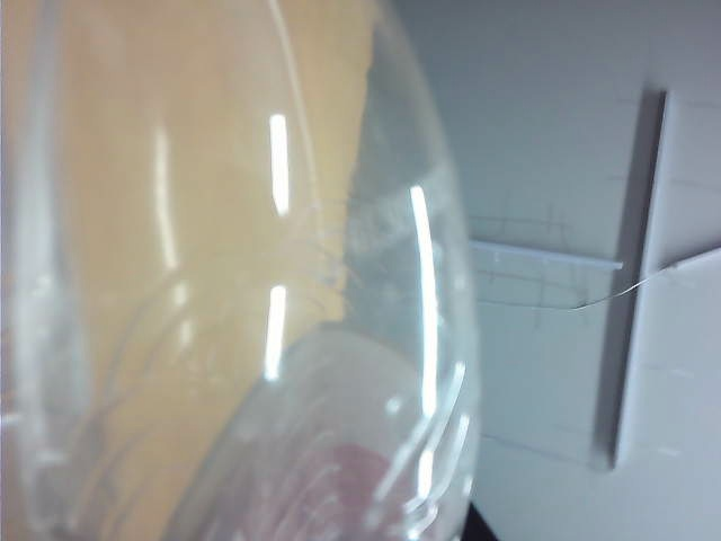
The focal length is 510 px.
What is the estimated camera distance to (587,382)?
157.4 cm

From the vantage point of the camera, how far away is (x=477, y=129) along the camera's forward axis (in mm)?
1729

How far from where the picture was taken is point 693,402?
4.812 ft

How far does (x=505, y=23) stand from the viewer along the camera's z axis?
67.37 inches

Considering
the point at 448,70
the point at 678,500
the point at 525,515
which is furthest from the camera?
the point at 448,70

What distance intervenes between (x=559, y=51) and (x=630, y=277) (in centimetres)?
75.5

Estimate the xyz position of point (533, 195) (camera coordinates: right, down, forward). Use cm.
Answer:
(54.0, -23.8, 166.6)

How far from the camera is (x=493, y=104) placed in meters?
1.72

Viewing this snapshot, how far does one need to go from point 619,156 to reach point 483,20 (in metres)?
0.64

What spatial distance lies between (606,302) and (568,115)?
1.977ft

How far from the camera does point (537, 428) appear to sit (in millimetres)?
1608

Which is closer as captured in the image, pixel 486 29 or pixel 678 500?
pixel 678 500

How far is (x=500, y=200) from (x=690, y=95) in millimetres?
616

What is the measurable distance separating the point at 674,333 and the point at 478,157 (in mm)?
797

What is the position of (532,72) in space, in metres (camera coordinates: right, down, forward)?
(0.540, -0.641, 1.682)

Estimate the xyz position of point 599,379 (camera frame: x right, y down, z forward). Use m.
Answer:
(0.707, 0.335, 1.563)

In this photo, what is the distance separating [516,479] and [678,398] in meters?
0.53

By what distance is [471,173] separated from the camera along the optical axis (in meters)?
1.73

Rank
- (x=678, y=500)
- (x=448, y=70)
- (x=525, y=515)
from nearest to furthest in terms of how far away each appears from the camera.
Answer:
1. (x=678, y=500)
2. (x=525, y=515)
3. (x=448, y=70)

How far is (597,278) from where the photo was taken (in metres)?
1.58

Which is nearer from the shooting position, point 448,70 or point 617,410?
point 617,410

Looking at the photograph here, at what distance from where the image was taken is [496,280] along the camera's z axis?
168.6 cm
